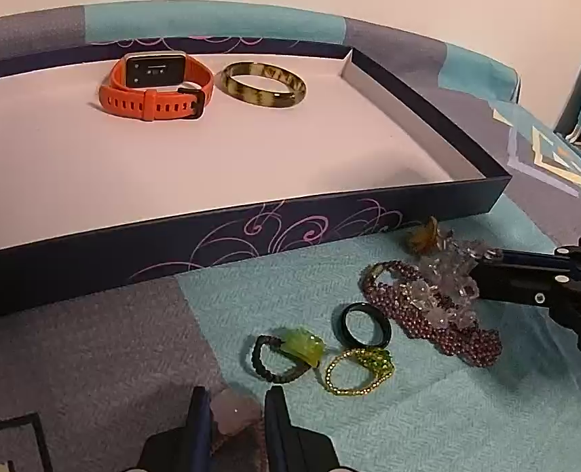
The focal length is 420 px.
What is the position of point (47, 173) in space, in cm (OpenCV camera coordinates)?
(-11.6, -3.4, 17.7)

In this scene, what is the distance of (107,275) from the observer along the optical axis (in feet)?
0.45

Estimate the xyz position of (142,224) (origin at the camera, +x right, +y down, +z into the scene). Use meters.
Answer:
(-0.047, -0.004, 0.129)

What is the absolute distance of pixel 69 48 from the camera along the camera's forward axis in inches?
9.08

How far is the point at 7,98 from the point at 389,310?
0.26 meters

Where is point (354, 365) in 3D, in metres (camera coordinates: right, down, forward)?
(0.025, 0.047, 0.149)

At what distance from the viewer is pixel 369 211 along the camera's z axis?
0.19 meters

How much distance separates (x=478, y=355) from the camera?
0.17 meters

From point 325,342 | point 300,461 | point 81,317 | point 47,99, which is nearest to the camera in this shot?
point 300,461

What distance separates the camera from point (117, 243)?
0.423ft

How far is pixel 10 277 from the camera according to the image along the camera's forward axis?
4.43 inches

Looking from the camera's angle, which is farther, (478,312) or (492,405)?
(478,312)

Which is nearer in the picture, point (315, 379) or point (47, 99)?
point (315, 379)

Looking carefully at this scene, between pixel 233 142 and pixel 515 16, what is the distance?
56.6 cm

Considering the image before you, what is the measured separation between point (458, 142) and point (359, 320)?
0.17 m

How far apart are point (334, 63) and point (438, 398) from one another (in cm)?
29.2

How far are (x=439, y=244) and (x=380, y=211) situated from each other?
0.125ft

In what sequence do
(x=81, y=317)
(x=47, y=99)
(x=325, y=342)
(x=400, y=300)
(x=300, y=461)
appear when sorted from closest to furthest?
(x=300, y=461), (x=81, y=317), (x=325, y=342), (x=400, y=300), (x=47, y=99)

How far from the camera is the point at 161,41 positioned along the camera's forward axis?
0.855 feet

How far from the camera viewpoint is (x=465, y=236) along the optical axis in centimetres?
23.2

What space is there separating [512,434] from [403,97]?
251 mm

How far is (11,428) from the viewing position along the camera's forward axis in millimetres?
95
